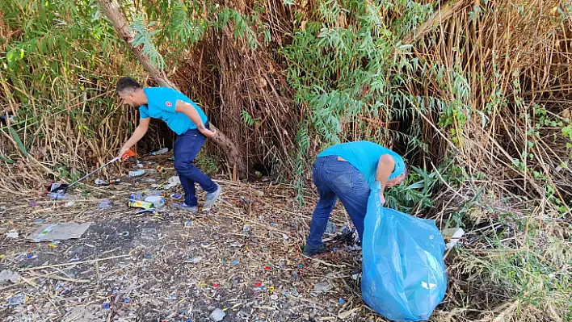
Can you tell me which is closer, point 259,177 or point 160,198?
point 160,198

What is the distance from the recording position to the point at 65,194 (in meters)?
2.92

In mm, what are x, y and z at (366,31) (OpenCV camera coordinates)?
(478, -769, 2146)

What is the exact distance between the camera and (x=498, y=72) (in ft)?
8.50

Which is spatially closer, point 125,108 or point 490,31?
point 490,31

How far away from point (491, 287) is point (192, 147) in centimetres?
198

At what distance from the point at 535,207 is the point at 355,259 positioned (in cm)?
132

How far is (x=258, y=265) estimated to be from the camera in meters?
2.12

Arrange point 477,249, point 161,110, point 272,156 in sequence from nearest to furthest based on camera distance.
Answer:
point 477,249 → point 161,110 → point 272,156

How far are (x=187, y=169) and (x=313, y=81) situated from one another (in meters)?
1.10

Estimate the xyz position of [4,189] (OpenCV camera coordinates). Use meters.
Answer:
(-2.26, 0.23, 2.90)

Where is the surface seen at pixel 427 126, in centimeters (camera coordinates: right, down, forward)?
(110, -27, 280)

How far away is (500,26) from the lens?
8.22ft

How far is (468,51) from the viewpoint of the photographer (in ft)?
8.41

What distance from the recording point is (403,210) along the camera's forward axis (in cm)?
259

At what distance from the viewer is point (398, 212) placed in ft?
6.22

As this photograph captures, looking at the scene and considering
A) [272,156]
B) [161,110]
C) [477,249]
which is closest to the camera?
[477,249]

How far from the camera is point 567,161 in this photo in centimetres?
254

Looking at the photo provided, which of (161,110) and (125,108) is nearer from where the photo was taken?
(161,110)

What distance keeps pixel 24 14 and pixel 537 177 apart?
399 centimetres

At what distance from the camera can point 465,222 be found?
2.37m

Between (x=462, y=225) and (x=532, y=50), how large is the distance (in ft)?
4.47

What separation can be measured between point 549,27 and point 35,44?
138 inches
